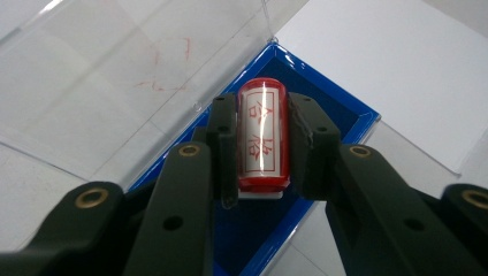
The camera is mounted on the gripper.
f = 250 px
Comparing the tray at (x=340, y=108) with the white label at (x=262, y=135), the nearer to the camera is the white label.
